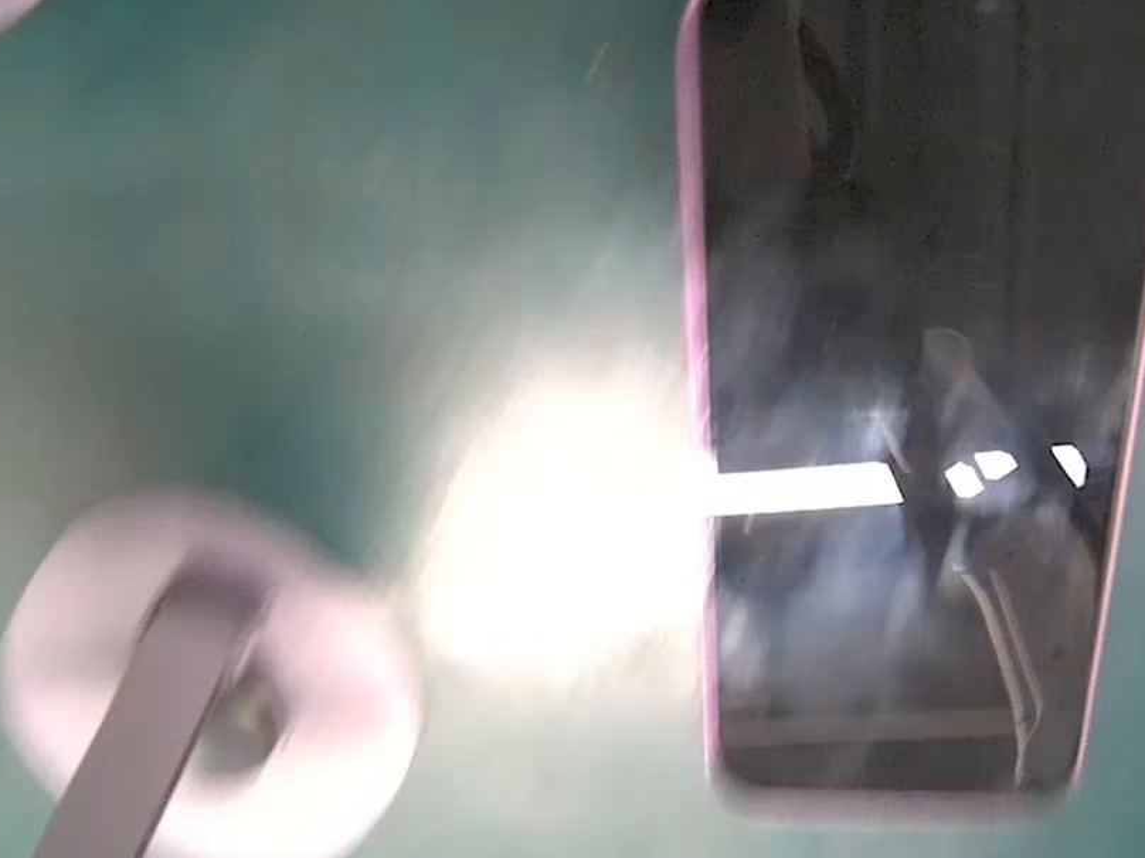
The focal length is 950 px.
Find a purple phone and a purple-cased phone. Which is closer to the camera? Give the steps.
Purple phone: pixel (934, 74), depth ≈ 14.1 cm
Purple-cased phone: pixel (859, 782), depth ≈ 19.2 cm
Comparison: 14.1 < 19.2
Closer to the camera: purple phone
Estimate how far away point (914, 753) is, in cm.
18.9
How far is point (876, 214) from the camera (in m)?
0.151
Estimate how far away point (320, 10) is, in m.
0.147
